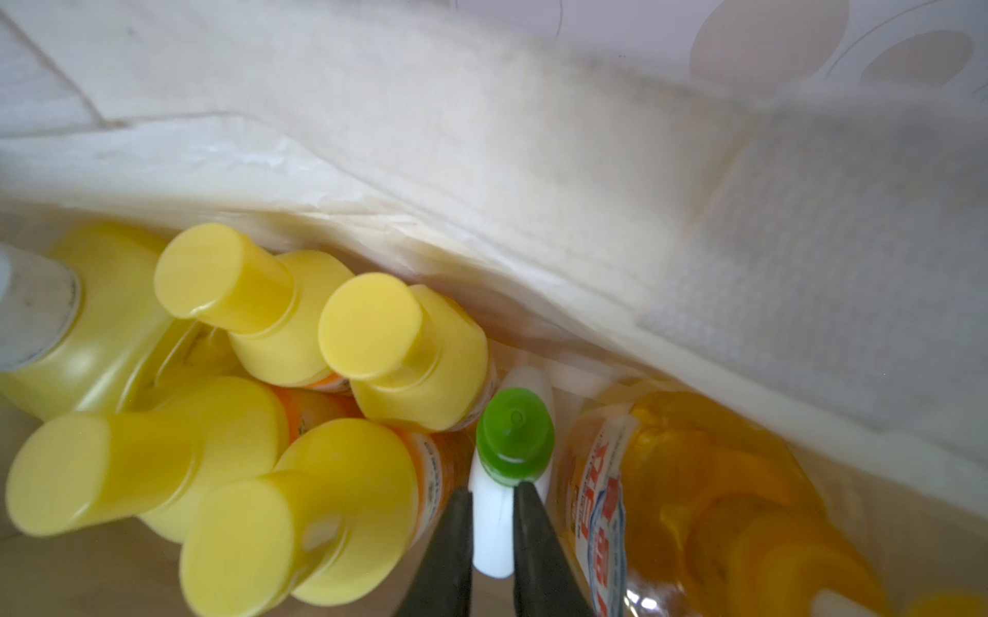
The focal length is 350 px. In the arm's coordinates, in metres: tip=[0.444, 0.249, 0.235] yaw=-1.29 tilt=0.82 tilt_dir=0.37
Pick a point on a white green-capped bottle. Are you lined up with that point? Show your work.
White green-capped bottle: at (494, 534)
Spot straight below the gripper: (502, 489)
Error right in the picture ≈ -0.004 m
Error up in the picture ≈ -0.017 m
Picture right, in the arm's axes = (cos(yaw), sin(yaw)) = (cos(-1.29), sin(-1.29)) = (0.277, -0.961)
Picture up, in the arm's axes = (-sin(yaw), cos(yaw)) = (0.961, 0.277)
Move = error right * picture right + error up * picture up = -0.004 * (0.277, -0.961) + (-0.017) * (0.961, 0.277) = (-0.017, -0.001) m
Goal = tip + move = (0.444, 0.249) + (-0.017, -0.001) = (0.427, 0.248) m
Distance to move = sqrt((-0.017)^2 + (-0.001)^2) = 0.017 m
Lined up (within 0.02 m)? 0.017 < 0.02, so yes
